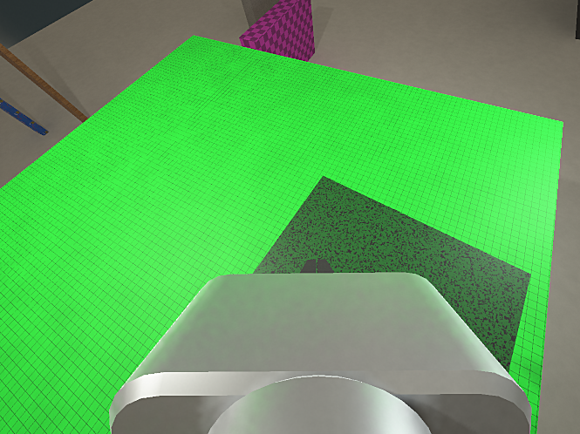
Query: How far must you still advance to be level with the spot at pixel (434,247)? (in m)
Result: 0.232 m
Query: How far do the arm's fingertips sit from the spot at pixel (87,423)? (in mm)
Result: 449 mm
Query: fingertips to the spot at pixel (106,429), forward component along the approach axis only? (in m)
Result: 0.104 m
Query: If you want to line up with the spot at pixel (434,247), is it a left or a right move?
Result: Right
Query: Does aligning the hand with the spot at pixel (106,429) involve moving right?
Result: Nope
